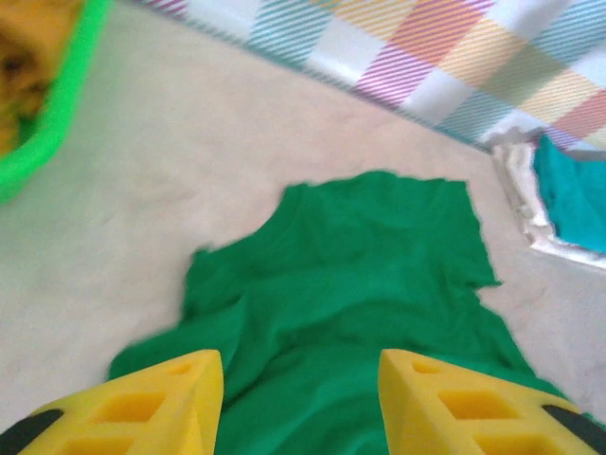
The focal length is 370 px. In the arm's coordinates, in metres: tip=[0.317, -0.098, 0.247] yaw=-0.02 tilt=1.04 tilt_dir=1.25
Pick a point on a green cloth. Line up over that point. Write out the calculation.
Green cloth: pixel (365, 264)
Spot straight below the gripper: (158, 414)
Offset right in the picture ~ 0.191 m
Offset up in the picture ~ 0.152 m
Picture right, in the arm's axes = (cos(yaw), sin(yaw)) = (cos(-0.02), sin(-0.02)) = (1.000, -0.020)
Picture up, in the arm's axes = (-sin(yaw), cos(yaw)) = (0.020, 1.000)
Move = offset right * picture right + offset up * picture up = 0.191 * (1.000, -0.020) + 0.152 * (0.020, 1.000) = (0.194, 0.148) m
New position = tip + move = (0.317, -0.098) + (0.194, 0.148) = (0.511, 0.050) m
Distance to move = sqrt(0.194**2 + 0.148**2) = 0.244 m
Lined up before moving (within 0.02 m)? 0.244 >= 0.02, so no
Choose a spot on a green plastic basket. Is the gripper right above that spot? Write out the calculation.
Green plastic basket: pixel (43, 136)
Spot straight below the gripper: (158, 414)
Offset right in the picture ~ -0.107 m
Offset up in the picture ~ 0.142 m
Picture right, in the arm's axes = (cos(yaw), sin(yaw)) = (cos(-0.02), sin(-0.02)) = (1.000, -0.020)
Picture up, in the arm's axes = (-sin(yaw), cos(yaw)) = (0.020, 1.000)
Move = offset right * picture right + offset up * picture up = -0.107 * (1.000, -0.020) + 0.142 * (0.020, 1.000) = (-0.104, 0.144) m
New position = tip + move = (0.317, -0.098) + (-0.104, 0.144) = (0.213, 0.046) m
Distance to move = sqrt((-0.104)**2 + 0.144**2) = 0.178 m
Lined up (within 0.02 m)? 0.178 >= 0.02, so no
